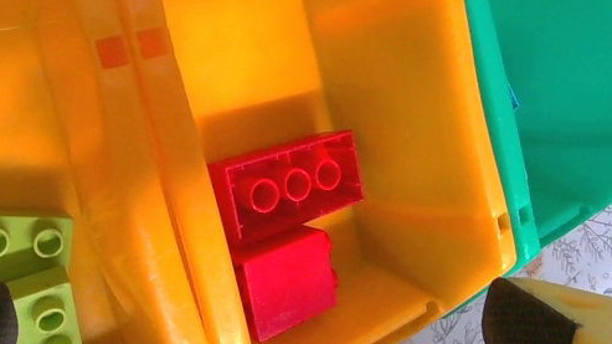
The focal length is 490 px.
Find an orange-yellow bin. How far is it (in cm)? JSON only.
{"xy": [286, 16], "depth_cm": 22.4}
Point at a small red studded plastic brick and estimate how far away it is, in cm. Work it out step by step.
Position in the image: (286, 275)
Edge pixels: (272, 239), (303, 320)
Apparent size = √((303 − 272)² + (320 − 239)²) = 87 px
True size ≈ 3.4 cm
Distance from the camera = focal length × true size / apparent size = 490 × 3.4 / 87 = 19.1 cm
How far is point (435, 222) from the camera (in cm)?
19.4
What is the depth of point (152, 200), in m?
0.116
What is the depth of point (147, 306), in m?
0.120
